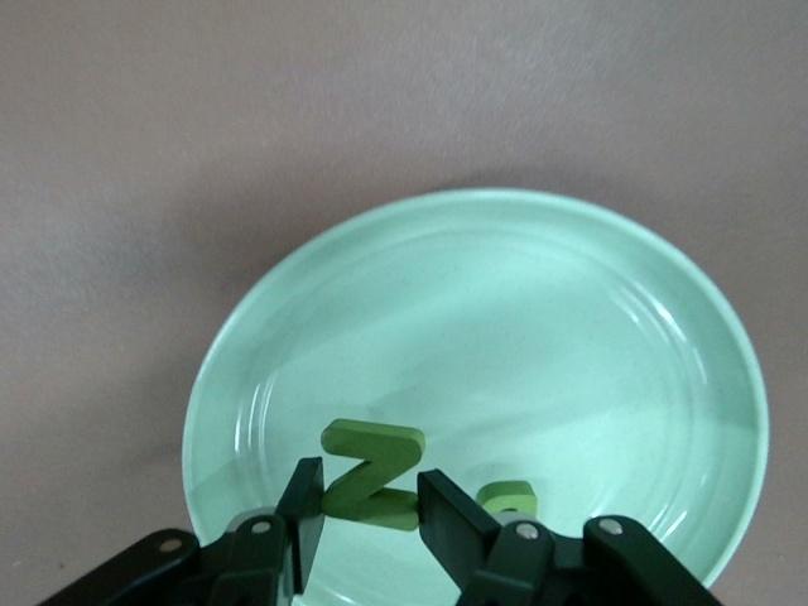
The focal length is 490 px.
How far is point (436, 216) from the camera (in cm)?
15.0
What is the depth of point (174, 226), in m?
0.166
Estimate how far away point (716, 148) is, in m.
0.161
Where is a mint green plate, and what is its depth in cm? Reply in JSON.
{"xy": [559, 352], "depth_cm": 17.7}
